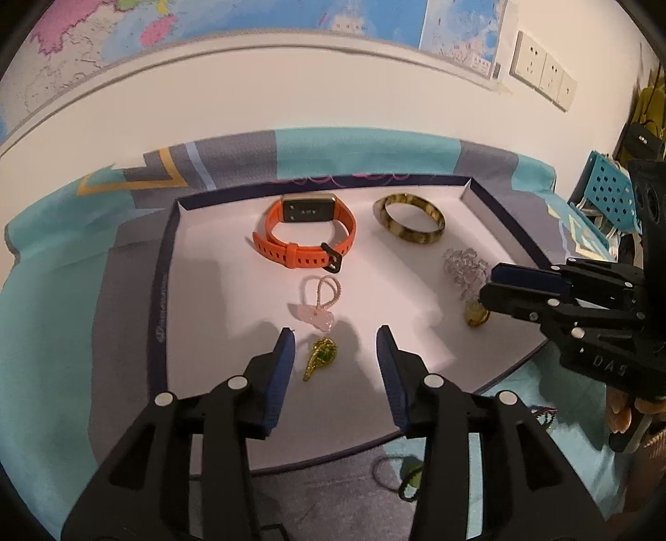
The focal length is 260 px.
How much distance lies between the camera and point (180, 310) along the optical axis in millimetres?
142

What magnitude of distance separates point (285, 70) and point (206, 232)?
177mm

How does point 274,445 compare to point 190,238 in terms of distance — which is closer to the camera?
point 274,445

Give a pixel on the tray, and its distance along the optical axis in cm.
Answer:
(165, 267), 13.6 cm

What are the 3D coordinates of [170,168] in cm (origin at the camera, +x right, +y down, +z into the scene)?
(-16.7, -10.2, 20.8)

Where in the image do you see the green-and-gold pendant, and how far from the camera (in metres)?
[320, 358], 0.132 metres

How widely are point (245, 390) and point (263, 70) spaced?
26.4cm

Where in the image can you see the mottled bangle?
[410, 218]

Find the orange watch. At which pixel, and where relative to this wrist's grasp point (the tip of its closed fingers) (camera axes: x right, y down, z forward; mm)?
(306,234), offset (-22, -61, 66)

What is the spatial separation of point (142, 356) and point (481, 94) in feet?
1.558

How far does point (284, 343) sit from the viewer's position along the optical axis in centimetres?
10.1

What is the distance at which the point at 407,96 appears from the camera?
0.251 metres

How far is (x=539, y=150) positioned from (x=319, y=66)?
489mm

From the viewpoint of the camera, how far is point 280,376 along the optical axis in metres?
0.088

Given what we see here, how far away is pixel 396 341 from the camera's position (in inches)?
5.83

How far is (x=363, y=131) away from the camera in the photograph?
26.5cm

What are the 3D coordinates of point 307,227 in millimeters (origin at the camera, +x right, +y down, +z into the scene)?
(-22, -33, 202)

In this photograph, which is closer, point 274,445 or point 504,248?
point 274,445

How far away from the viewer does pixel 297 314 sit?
0.152 meters

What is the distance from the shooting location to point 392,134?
276 mm

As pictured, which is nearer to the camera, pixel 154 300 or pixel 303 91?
pixel 154 300
